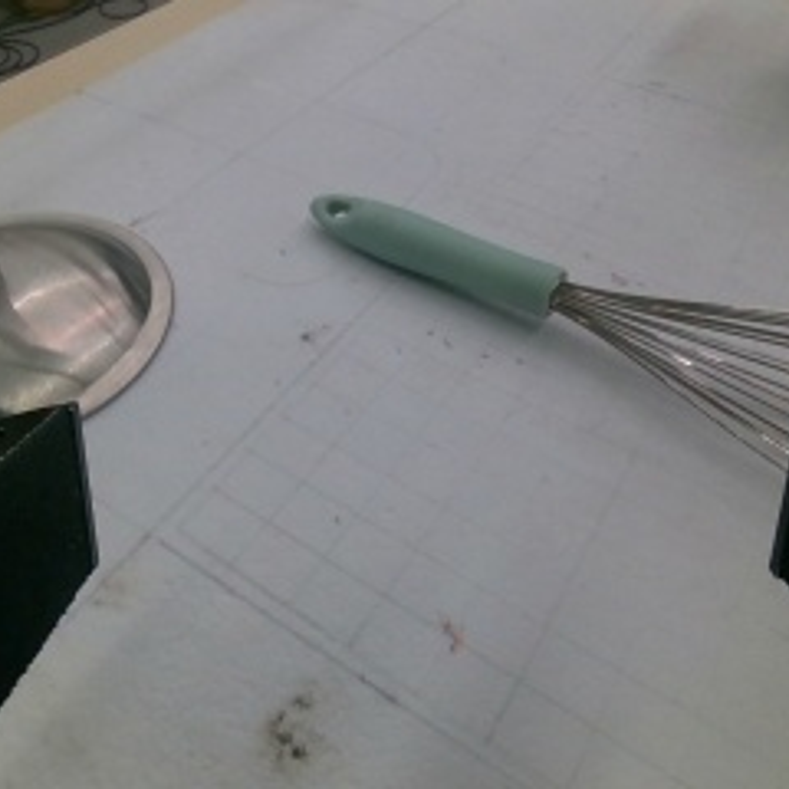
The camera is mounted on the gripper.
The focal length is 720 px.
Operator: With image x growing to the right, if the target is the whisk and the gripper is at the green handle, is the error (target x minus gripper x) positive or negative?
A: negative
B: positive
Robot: B
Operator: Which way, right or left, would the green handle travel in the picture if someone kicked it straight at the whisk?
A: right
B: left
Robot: A
